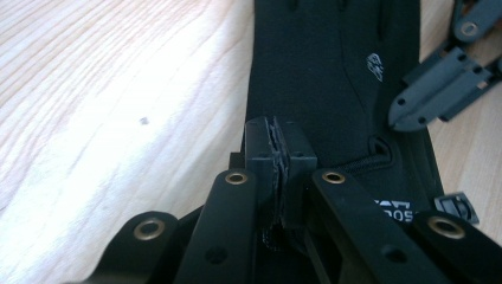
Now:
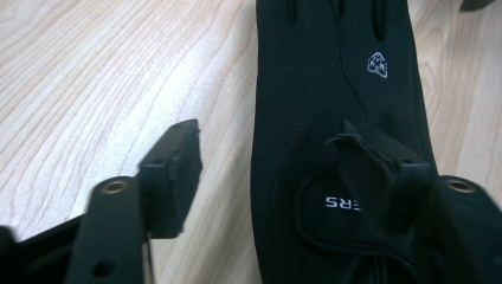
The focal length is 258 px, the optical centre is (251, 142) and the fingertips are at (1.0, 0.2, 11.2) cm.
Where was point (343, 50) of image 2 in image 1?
[345, 46]
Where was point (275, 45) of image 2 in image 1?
[271, 37]
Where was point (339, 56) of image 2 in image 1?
[340, 51]
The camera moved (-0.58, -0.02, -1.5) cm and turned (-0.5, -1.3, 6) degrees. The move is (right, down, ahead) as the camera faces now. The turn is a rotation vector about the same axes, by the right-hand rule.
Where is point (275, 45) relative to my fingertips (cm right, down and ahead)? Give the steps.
In image 1: (271, 37)
Lens distortion: small
With the camera's turn undone = (271, 37) rotated by (0.5, 1.3, -6) degrees = (266, 32)
Disparity in y = 32 - 45 = -13 px
Pixels from centre = 32 - 142 = -110 px
Depth = (focal length · move down - pixels from centre · move ahead) / disparity = (258 · (-0.02) - (-110) · (-1.5)) / (-13) = (-5.16 - 165) / (-13) = -170.16 / (-13) = 13.1 cm
Right of the camera = (x - centre x) · depth / focal length = (275 - 251) · 13.1 / 258 = 1.2 cm
Down from the camera = (y - centre y) · depth / focal length = (45 - 142) · 13.1 / 258 = -4.9 cm
Offset = (right, down, depth) - fingertips = (1.2, -4.9, 13.1) - (1.0, 0.2, 11.2) = (0.2, -5.1, 1.9) cm
Between the fingers? no
